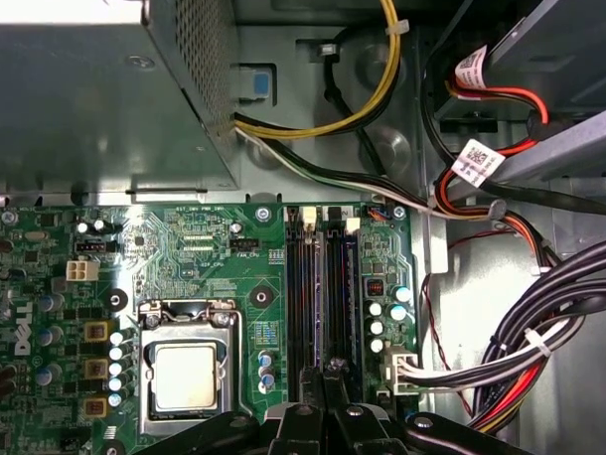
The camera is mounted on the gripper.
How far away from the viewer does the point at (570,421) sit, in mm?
~223 millimetres.
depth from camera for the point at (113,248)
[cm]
~20.2 centimetres.
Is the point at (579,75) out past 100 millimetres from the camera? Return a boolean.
True
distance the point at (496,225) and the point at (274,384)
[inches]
~6.0 inches.
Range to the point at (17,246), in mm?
~201 millimetres.
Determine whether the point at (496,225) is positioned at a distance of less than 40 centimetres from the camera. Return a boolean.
True
